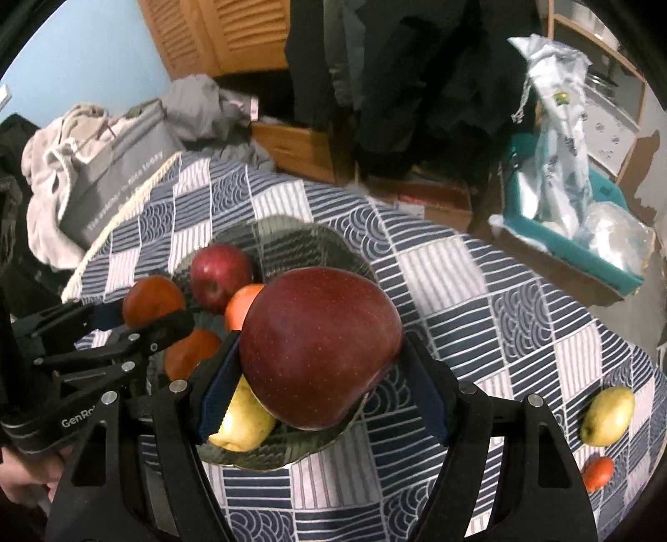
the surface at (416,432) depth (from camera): 16 centimeters
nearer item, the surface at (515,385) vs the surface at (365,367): the surface at (365,367)
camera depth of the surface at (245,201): 34 centimeters
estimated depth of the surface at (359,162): 76 centimeters
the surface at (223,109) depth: 61 centimeters
